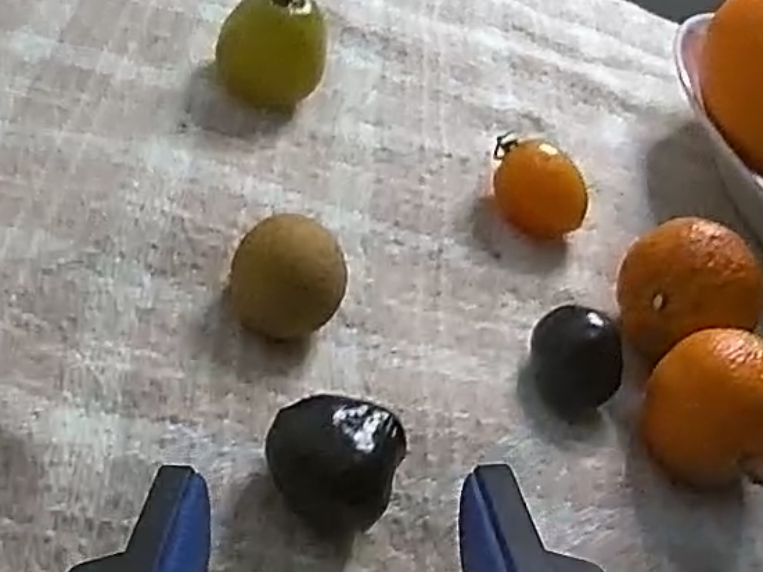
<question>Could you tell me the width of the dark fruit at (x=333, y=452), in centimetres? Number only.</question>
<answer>2.4</answer>
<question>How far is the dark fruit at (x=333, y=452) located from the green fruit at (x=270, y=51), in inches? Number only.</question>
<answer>4.9</answer>
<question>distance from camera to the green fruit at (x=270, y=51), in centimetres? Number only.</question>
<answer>23.0</answer>
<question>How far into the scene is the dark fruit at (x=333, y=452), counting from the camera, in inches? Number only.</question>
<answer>5.9</answer>
